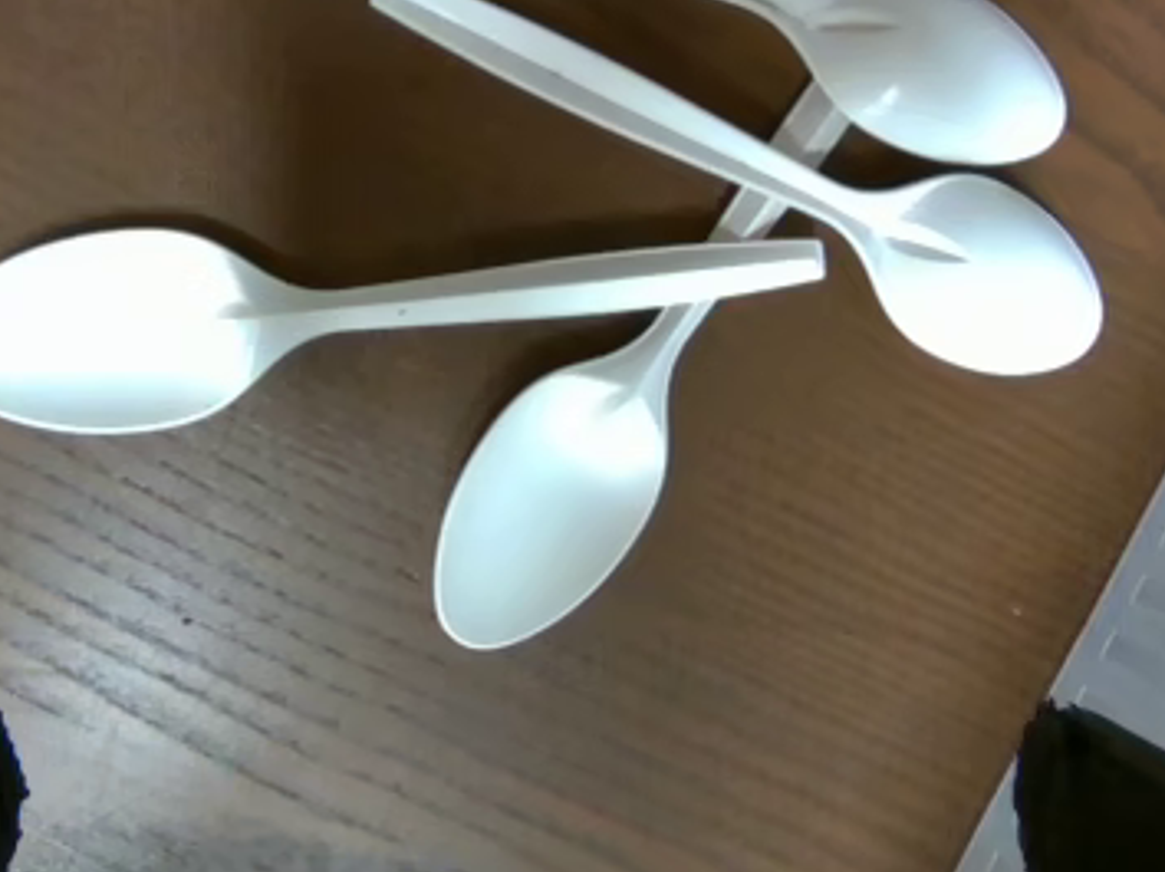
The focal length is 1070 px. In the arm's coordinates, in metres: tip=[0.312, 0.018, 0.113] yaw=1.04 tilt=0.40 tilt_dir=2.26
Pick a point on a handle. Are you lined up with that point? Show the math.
Handle: at (633, 281)
Going straight down, the gripper lands at: (412, 503)
Error right in the picture ~ 0.042 m
Error up in the picture ~ 0.045 m
Picture right, in the arm's axes = (cos(yaw), sin(yaw)) = (cos(1.04), sin(1.04)) = (0.506, 0.862)
Picture up, in the arm's axes = (-sin(yaw), cos(yaw)) = (-0.862, 0.506)
Move = error right * picture right + error up * picture up = 0.042 * (0.506, 0.862) + 0.045 * (-0.862, 0.506) = (-0.018, 0.059) m
Goal = tip + move = (0.312, 0.018) + (-0.018, 0.059) = (0.294, 0.077) m
Distance to move = sqrt((-0.018)**2 + 0.059**2) = 0.062 m
Lined up (within 0.02 m)? 0.062 >= 0.02, so no
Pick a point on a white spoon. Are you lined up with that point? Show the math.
White spoon: at (932, 70)
Going straight down, the gripper lands at: (412, 503)
Error right in the picture ~ 0.103 m
Error up in the picture ~ 0.087 m
Picture right, in the arm's axes = (cos(yaw), sin(yaw)) = (cos(1.04), sin(1.04)) = (0.506, 0.862)
Picture up, in the arm's axes = (-sin(yaw), cos(yaw)) = (-0.862, 0.506)
Move = error right * picture right + error up * picture up = 0.103 * (0.506, 0.862) + 0.087 * (-0.862, 0.506) = (-0.023, 0.133) m
Goal = tip + move = (0.312, 0.018) + (-0.023, 0.133) = (0.289, 0.151) m
Distance to move = sqrt((-0.023)**2 + 0.133**2) = 0.135 m
Lined up (within 0.02 m)? 0.135 >= 0.02, so no
